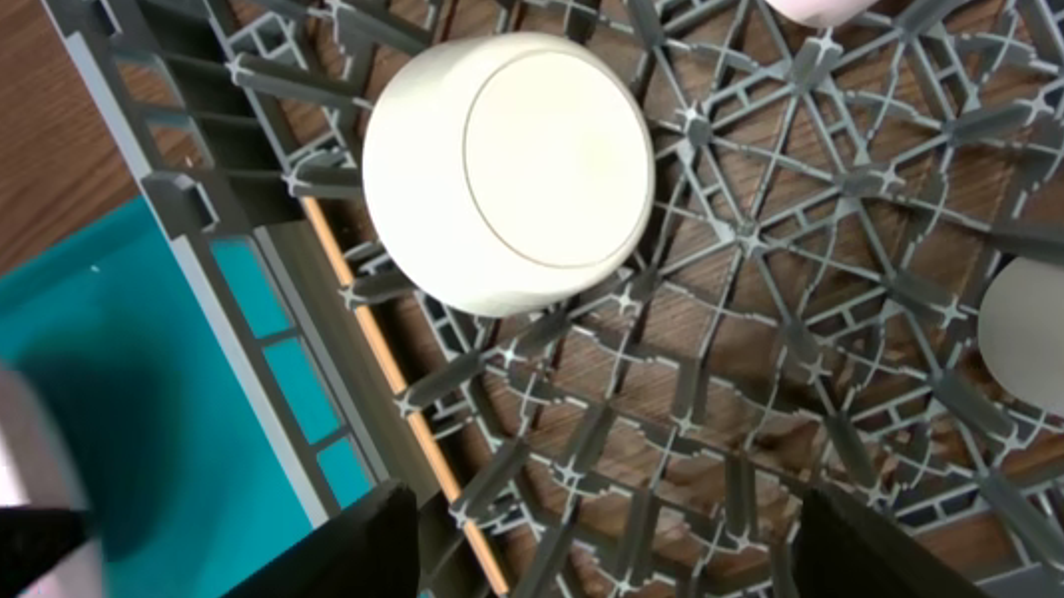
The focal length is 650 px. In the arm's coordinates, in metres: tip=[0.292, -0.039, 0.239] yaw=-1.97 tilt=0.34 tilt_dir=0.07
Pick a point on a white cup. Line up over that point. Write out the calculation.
White cup: pixel (507, 142)
Going straight down, the gripper lands at: (680, 291)
Error right in the image ≈ -0.058 m
Error up in the image ≈ 0.066 m
Image right, in the arm's axes = (cos(yaw), sin(yaw)) = (cos(-1.97), sin(-1.97)) = (-0.389, -0.921)
Image up, in the arm's axes = (-sin(yaw), cos(yaw)) = (0.921, -0.389)
Move = error right × image right + error up × image up = -0.058 × (-0.389, -0.921) + 0.066 × (0.921, -0.389) = (0.083, 0.028) m
Target = tip + move = (0.292, -0.039) + (0.083, 0.028) = (0.375, -0.011) m
Distance to move = √(0.083² + 0.028²) = 0.088 m
Lined up before moving (within 0.02 m)? 0.088 ≥ 0.02, so no
